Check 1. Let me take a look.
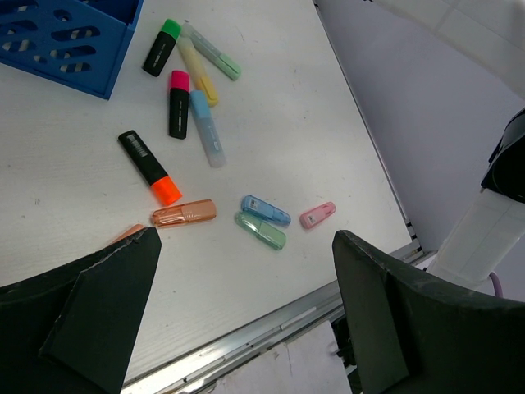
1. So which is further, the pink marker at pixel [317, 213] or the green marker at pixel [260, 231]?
Of the pink marker at pixel [317, 213] and the green marker at pixel [260, 231], the one with the larger depth is the pink marker.
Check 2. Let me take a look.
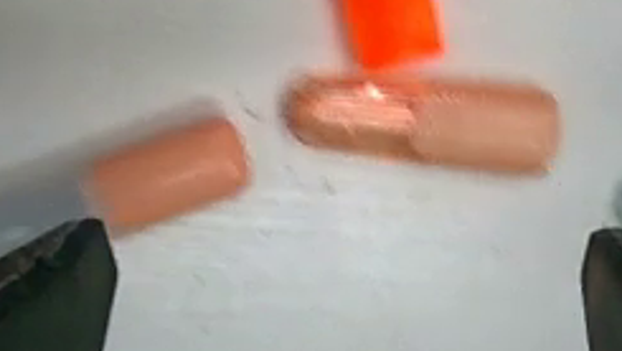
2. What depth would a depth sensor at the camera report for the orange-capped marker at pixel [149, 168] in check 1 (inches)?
The distance between the lens and the orange-capped marker at pixel [149, 168] in check 1 is 15.6 inches.
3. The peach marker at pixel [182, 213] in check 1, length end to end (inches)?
The estimate for the length of the peach marker at pixel [182, 213] in check 1 is 3.4 inches.
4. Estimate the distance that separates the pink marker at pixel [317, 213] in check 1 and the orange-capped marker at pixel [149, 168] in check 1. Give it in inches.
Taking depth into account, the pink marker at pixel [317, 213] in check 1 and the orange-capped marker at pixel [149, 168] in check 1 are 11.1 inches apart.
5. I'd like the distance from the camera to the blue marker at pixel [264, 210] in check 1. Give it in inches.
The camera sees the blue marker at pixel [264, 210] in check 1 at a depth of 18.8 inches.
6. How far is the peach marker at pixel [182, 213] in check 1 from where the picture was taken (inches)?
The depth of the peach marker at pixel [182, 213] in check 1 is 15.9 inches.
